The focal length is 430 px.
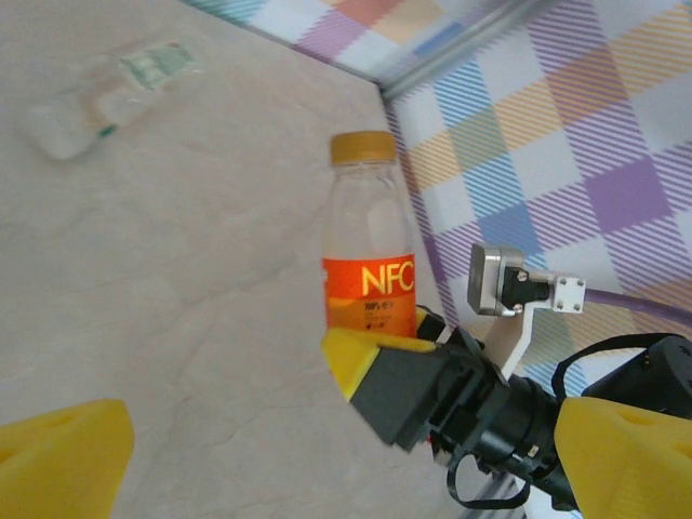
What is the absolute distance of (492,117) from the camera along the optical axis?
717 millimetres

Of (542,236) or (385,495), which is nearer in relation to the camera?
(385,495)

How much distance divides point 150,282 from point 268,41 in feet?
1.28

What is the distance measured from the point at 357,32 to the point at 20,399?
24.22 inches

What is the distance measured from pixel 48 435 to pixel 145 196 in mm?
342

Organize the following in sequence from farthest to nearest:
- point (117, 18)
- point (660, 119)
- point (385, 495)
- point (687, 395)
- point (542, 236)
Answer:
point (542, 236)
point (660, 119)
point (385, 495)
point (117, 18)
point (687, 395)

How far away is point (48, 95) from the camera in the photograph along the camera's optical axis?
0.34 m

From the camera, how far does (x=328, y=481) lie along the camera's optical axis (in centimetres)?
43.6

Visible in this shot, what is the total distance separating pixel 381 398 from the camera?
22.7 centimetres

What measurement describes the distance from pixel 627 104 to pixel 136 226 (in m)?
0.66

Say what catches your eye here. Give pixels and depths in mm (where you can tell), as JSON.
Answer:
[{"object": "orange NFC label", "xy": [371, 283], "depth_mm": 242}, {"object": "crushed clear bottle", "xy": [108, 92]}]

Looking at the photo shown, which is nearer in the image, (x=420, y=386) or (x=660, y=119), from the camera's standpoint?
(x=420, y=386)

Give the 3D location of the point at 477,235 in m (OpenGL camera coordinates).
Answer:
(0.243, 0.046, -0.748)

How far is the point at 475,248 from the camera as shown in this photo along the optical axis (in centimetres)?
26.3

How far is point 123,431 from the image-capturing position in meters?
0.09

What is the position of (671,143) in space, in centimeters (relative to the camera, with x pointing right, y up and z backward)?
(45.0, 16.0, -56.9)

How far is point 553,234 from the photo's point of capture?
67.1 centimetres

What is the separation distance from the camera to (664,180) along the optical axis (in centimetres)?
57.7
